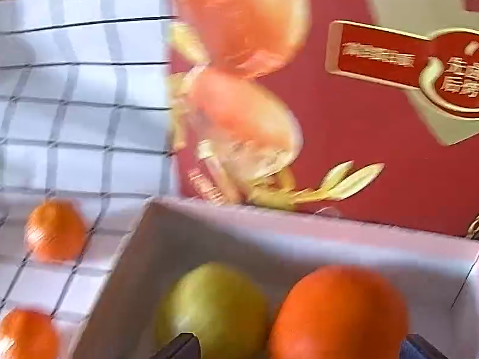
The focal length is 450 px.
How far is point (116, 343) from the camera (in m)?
0.21
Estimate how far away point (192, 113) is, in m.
0.27
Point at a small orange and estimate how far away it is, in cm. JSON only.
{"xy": [54, 234], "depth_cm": 27.4}
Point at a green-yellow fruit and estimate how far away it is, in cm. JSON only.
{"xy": [214, 304], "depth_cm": 21.1}
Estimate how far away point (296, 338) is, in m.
0.20
